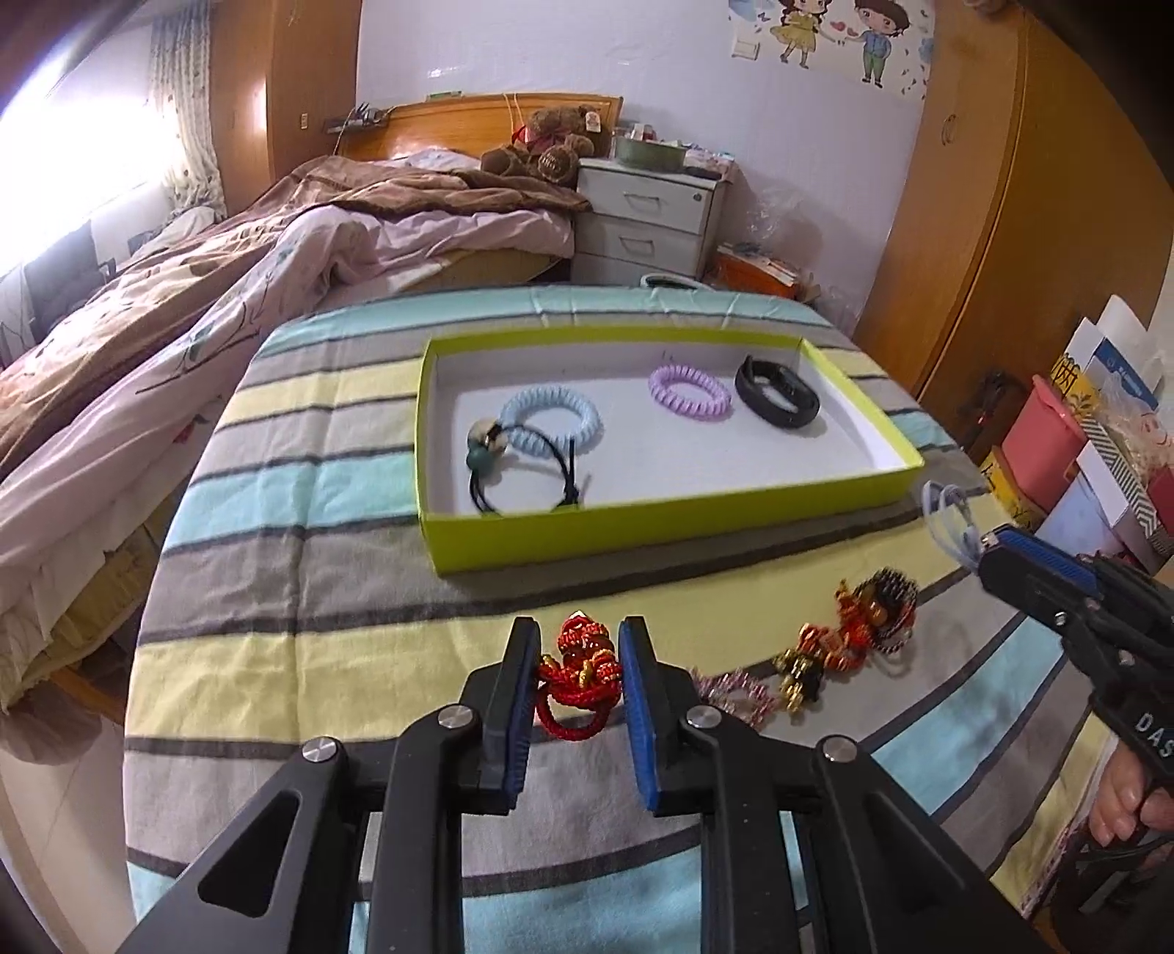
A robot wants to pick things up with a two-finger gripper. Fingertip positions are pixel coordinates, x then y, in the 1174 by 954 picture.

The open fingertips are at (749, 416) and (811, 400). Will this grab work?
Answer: Yes

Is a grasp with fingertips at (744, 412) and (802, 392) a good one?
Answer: Yes

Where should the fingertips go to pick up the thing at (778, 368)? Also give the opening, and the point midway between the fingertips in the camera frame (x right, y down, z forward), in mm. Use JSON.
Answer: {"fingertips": [[721, 375], [827, 426]], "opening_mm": 84, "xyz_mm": [135, -80, 289]}

